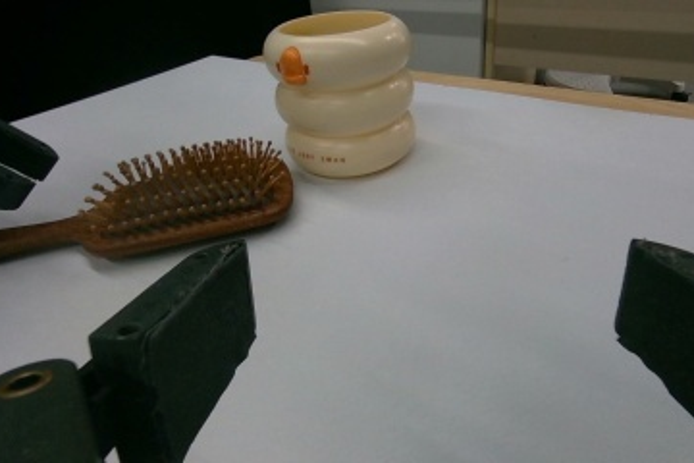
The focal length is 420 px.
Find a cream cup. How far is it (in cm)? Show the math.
Pixel: (338, 51)
Opposite edges: (264, 57), (408, 44)
Span in the image = sqrt((408 - 264)^2 + (57 - 44)^2) = 145 px
Actual span: about 9.6 cm
Distance from the camera = focal length * actual span / span in the image = 420 * 9.6 / 145 = 27.8 cm
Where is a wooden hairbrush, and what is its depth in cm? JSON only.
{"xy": [211, 190], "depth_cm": 26.2}
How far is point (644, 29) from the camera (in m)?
1.18
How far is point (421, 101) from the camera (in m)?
0.43
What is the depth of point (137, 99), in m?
0.51
